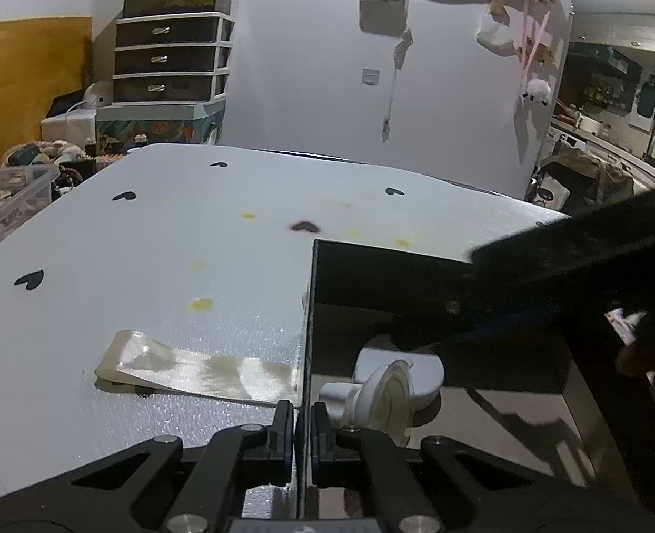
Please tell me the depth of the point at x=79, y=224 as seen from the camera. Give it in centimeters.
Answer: roughly 34.6 cm
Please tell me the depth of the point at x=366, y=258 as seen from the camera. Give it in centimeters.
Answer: roughly 22.7 cm
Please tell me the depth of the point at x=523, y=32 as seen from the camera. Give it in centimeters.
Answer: roughly 104.5 cm
